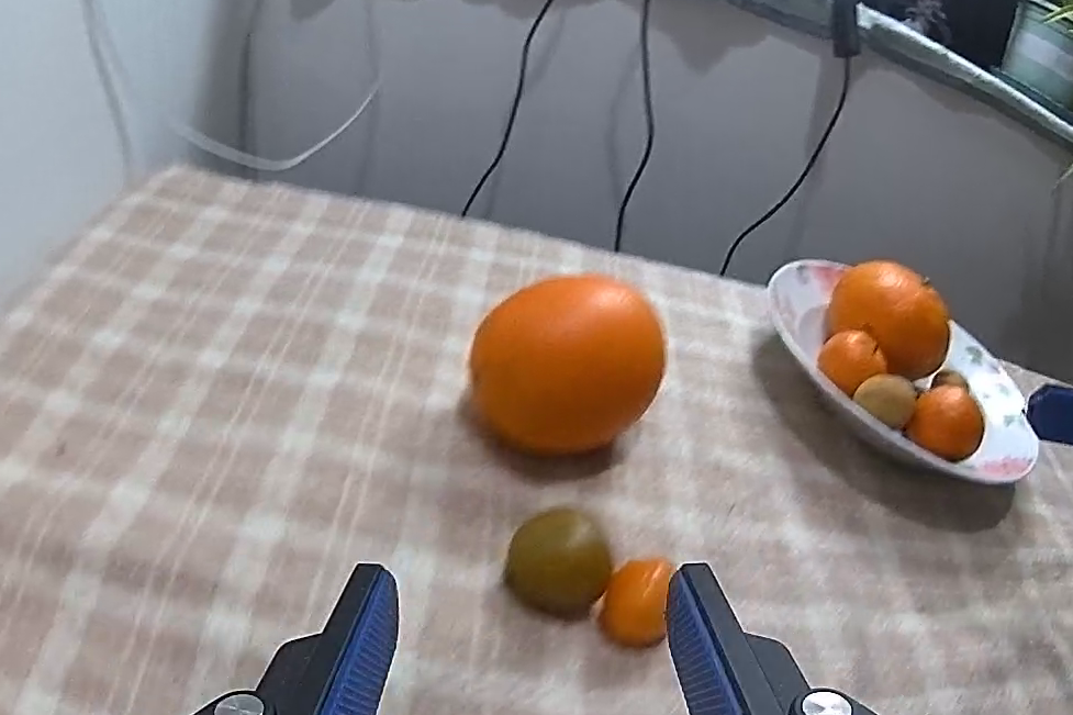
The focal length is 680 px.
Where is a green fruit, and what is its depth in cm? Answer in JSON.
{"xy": [560, 560], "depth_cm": 19.3}
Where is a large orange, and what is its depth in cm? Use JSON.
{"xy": [567, 362], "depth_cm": 22.3}
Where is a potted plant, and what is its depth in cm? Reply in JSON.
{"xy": [1042, 49], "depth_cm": 47.7}
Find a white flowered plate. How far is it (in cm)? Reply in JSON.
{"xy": [798, 292], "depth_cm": 35.3}
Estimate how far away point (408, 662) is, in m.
0.175
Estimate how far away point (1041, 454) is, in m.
0.349
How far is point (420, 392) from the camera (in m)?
0.261
